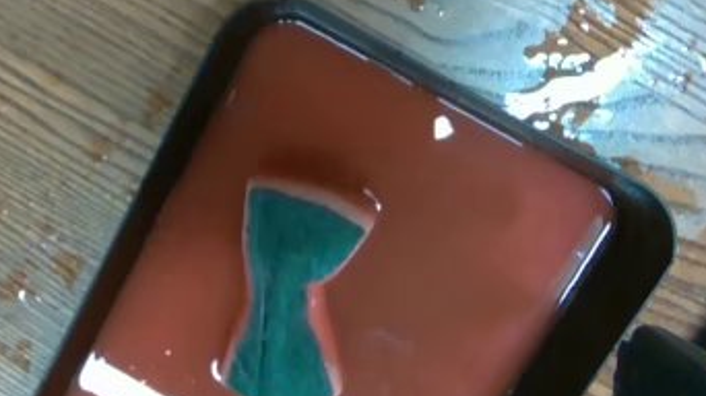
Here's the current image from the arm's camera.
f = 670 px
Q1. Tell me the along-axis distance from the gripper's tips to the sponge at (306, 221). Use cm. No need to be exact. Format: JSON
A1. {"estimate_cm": 15}

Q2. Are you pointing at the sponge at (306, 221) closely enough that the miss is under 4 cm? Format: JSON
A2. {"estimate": false}

